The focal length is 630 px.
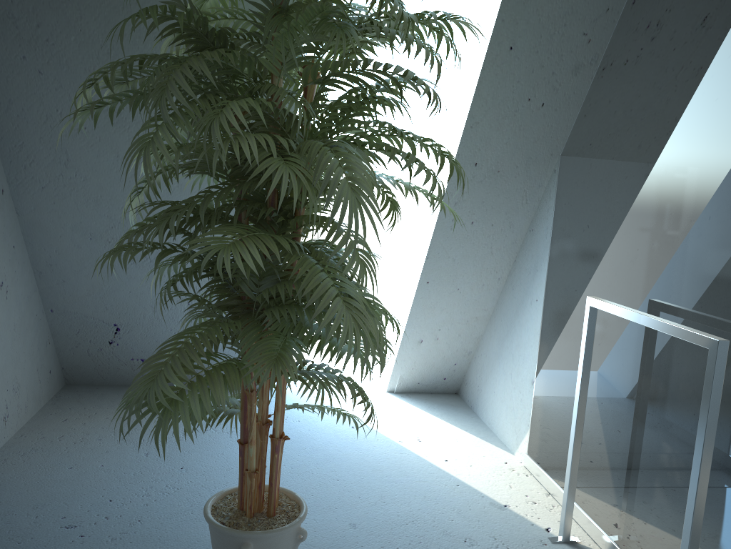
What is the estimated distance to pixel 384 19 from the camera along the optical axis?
5.61 ft

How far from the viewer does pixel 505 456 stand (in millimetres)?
2912

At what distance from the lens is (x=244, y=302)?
1.68 m

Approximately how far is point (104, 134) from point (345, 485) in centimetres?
165

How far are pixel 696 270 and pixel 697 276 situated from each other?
0.06 ft

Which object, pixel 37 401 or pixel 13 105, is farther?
pixel 37 401

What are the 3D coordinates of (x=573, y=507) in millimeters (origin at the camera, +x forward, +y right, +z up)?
(2179, 716, -802)

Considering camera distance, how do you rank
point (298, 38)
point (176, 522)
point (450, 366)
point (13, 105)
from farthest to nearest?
point (450, 366), point (13, 105), point (176, 522), point (298, 38)

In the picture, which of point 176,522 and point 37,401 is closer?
point 176,522

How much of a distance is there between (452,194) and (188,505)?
5.31 ft

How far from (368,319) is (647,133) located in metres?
1.29

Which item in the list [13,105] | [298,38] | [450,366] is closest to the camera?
[298,38]

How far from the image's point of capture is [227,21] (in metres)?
1.77

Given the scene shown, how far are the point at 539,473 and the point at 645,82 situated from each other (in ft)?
5.21

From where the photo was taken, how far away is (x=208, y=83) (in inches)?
60.0

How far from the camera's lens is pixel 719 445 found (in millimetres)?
1651

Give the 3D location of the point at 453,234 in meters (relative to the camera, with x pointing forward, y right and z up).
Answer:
(2.91, 0.41, 0.18)

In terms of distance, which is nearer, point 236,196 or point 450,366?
point 236,196

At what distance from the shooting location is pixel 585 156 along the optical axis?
2.43 m

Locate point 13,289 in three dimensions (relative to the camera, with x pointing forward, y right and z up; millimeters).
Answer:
(2648, -1474, -64)

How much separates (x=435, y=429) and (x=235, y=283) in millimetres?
1924

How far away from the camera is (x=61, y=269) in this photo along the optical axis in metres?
2.87

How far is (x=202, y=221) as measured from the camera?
1.48 m
